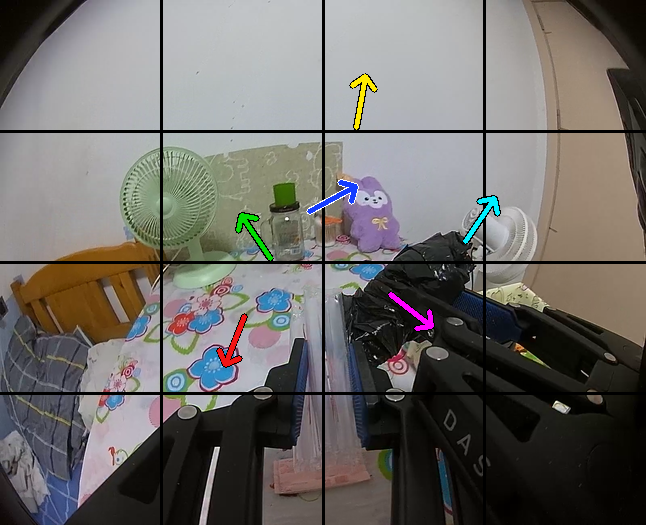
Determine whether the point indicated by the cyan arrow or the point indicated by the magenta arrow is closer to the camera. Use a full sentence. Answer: Comparing how far the point indicated by the cyan arrow and the point indicated by the magenta arrow are from the camera, the nearer is the point indicated by the magenta arrow.
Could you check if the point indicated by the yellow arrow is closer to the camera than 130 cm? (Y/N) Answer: Y
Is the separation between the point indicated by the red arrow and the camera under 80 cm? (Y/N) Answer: Y
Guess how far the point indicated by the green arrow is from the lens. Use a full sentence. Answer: From the viewpoint of this photo, the point indicated by the green arrow is 66.2 cm away.
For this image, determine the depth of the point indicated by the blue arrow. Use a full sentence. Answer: The range from the camera to the point indicated by the blue arrow is 65.3 cm.
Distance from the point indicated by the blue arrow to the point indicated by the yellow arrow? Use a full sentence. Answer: distance from the point indicated by the yellow arrow to the point indicated by the blue arrow is roughly 35.0 cm
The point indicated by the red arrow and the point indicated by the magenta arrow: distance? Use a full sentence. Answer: The real-world distance between the point indicated by the red arrow and the point indicated by the magenta arrow is approximately 32.7 cm.
